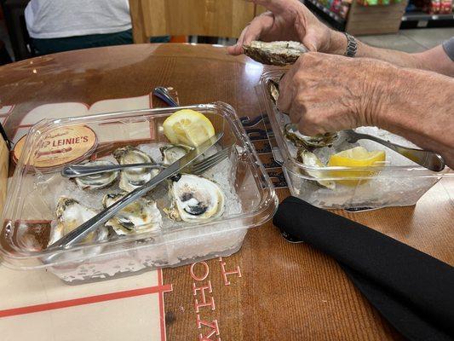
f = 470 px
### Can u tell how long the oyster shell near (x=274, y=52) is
About 7.9 centimetres.

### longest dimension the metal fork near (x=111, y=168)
It's about 18.6 centimetres long.

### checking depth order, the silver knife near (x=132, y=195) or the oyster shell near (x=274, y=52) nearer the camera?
The silver knife, it seems.

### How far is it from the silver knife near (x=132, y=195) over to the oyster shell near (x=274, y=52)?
It comes to 25.5 centimetres.

